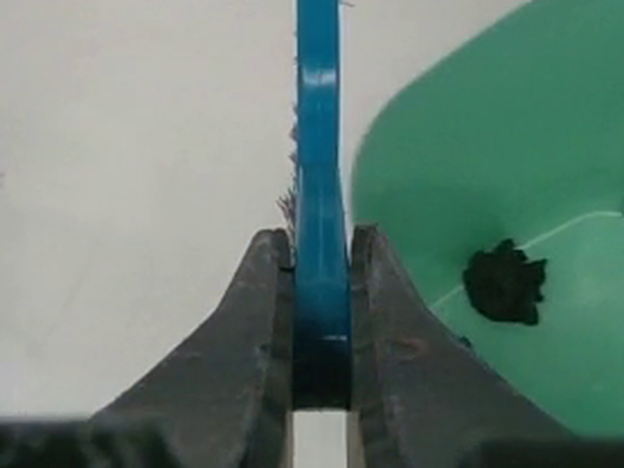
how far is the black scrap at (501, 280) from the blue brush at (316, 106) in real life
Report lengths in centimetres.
41.3cm
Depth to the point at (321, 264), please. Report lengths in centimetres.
12.0cm
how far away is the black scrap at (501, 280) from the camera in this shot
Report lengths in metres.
0.525m
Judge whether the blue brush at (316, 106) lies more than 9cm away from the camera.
yes
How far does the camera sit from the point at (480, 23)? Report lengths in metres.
0.607m
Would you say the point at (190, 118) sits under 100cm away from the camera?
yes
